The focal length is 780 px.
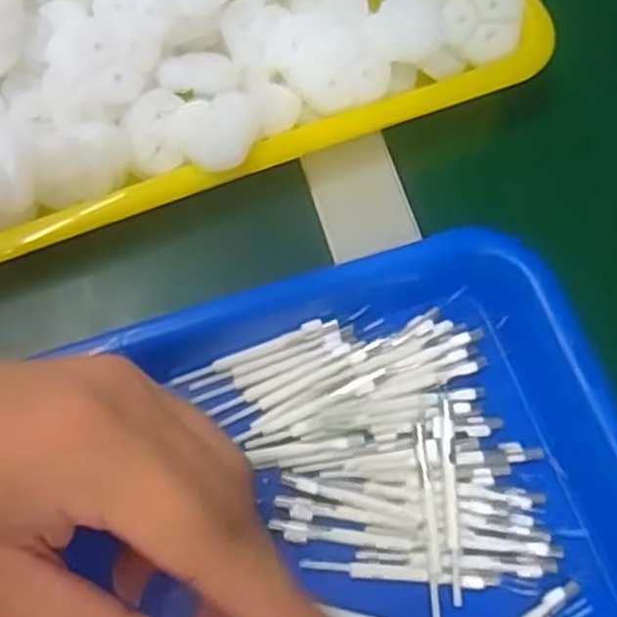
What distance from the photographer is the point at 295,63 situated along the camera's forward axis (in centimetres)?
33.6

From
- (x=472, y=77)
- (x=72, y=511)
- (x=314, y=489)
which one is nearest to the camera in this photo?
(x=72, y=511)

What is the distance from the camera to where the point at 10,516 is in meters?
0.190

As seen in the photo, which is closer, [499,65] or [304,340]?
[304,340]

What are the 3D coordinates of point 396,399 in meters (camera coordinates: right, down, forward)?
(0.032, 0.034, 0.309)

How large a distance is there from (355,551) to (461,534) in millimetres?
39

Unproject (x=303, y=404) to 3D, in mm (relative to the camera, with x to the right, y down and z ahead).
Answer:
(-3, 37, 308)

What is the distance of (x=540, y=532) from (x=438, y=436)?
0.049 m

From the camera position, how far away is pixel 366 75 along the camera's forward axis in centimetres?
33.7

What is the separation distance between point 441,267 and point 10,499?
19.3cm

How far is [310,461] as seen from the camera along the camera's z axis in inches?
12.04

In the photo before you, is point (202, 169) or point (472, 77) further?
point (472, 77)

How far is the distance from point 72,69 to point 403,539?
0.754ft

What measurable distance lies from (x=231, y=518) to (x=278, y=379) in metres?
0.117

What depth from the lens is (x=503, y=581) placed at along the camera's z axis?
0.302 metres

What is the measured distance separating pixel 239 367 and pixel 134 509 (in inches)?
4.97

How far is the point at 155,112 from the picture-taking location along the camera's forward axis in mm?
325

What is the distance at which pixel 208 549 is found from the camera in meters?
0.193

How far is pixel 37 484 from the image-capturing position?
190 millimetres

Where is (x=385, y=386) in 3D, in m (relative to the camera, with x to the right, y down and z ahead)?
(0.028, 0.029, 0.309)

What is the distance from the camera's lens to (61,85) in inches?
12.49

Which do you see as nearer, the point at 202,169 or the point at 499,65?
the point at 202,169

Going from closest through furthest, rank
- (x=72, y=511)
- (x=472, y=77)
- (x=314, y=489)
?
(x=72, y=511) < (x=314, y=489) < (x=472, y=77)
